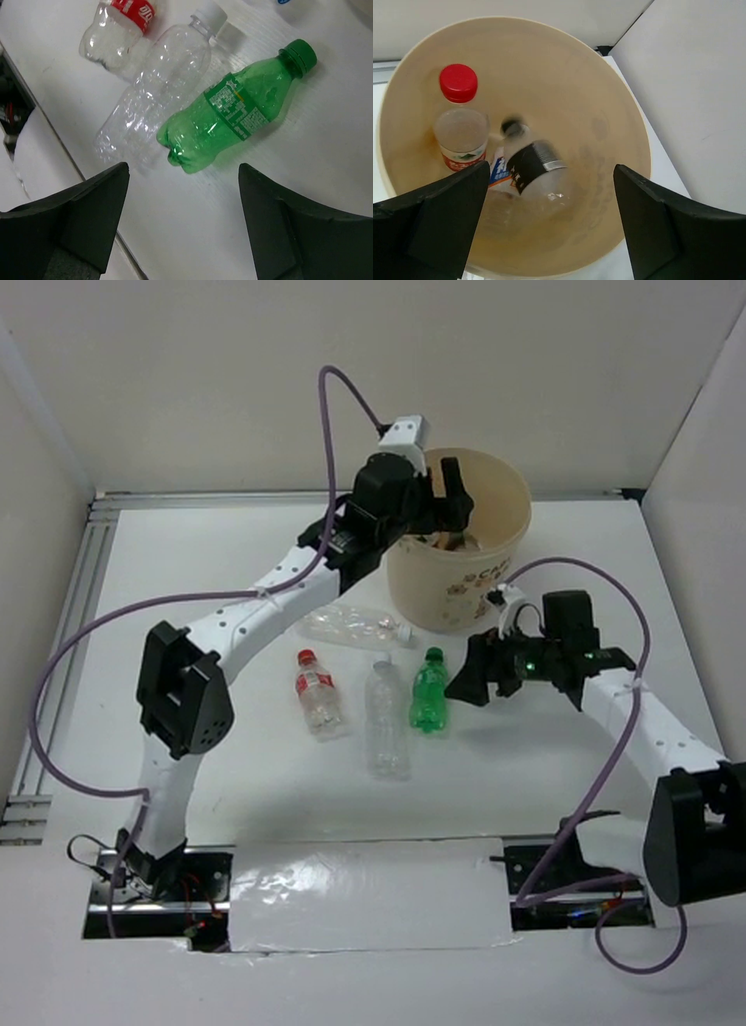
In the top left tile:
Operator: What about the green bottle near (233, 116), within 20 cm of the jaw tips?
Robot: yes
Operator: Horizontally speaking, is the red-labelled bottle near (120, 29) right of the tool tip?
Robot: no
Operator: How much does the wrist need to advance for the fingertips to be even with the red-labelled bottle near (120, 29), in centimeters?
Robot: The approach-axis offset between the TCP and the red-labelled bottle near (120, 29) is 19.7 cm.
